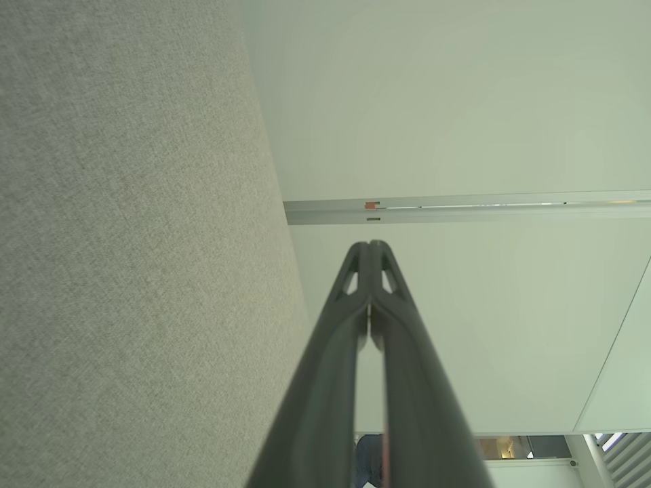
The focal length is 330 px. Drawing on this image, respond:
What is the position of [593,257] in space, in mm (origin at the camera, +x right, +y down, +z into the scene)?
(671, 36, 758)

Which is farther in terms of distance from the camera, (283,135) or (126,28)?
(283,135)

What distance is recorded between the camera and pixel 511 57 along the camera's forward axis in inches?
22.59

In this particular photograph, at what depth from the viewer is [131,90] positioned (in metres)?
0.199

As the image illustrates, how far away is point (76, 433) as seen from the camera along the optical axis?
0.573 ft

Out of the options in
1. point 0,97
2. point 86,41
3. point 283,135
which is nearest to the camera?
point 0,97

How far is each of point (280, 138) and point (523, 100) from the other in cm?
51.2

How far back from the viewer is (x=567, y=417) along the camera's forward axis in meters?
1.084

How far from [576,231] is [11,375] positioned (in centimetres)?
94.3

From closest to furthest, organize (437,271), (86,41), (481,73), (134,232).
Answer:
1. (86,41)
2. (134,232)
3. (481,73)
4. (437,271)

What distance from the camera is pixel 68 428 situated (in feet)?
0.558

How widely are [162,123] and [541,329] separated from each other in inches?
41.55

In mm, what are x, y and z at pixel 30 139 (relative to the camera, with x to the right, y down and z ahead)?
(-126, -45, 147)

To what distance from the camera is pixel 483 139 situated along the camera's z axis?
0.666 metres

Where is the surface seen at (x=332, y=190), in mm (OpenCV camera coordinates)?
(18, -128, 791)

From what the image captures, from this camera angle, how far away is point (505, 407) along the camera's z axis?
110.2cm

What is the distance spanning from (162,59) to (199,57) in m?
0.051

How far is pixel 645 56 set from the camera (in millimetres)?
528

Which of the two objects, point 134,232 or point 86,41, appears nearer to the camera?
point 86,41

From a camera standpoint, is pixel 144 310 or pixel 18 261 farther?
pixel 144 310

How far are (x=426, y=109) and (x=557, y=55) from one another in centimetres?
25.6

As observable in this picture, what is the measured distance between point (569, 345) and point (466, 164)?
675 millimetres

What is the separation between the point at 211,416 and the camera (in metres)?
0.284
